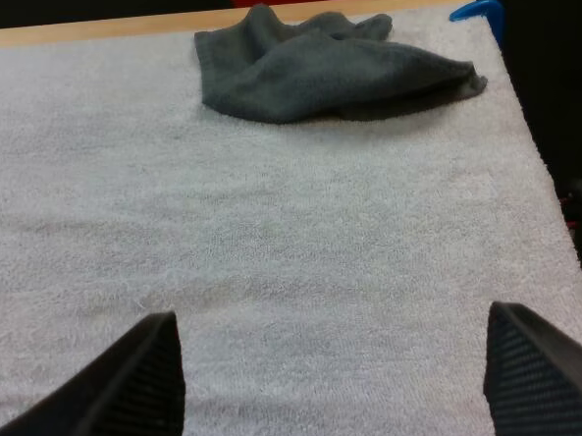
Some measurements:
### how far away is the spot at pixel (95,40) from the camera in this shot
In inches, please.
Approx. 26.9 in

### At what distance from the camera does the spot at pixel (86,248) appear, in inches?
Approx. 18.0 in

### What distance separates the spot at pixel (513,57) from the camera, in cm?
Approx. 103.5 cm

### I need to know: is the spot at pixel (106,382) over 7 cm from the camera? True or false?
True

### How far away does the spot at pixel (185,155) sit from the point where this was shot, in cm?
Approx. 52.1 cm

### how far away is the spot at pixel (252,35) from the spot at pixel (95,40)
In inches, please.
Approx. 7.5 in

